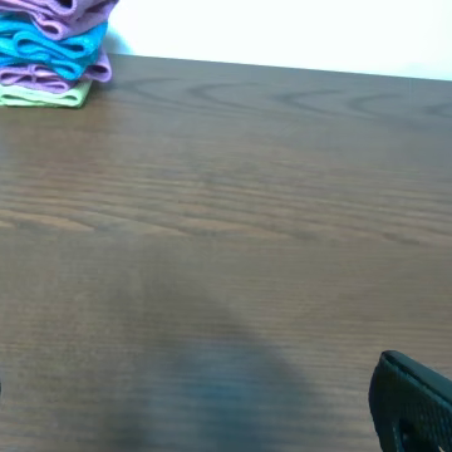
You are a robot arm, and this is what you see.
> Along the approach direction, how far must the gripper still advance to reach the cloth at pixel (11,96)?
~15.1 inches
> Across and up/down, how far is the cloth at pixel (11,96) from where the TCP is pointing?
left by 7.2 inches, up by 0.2 inches
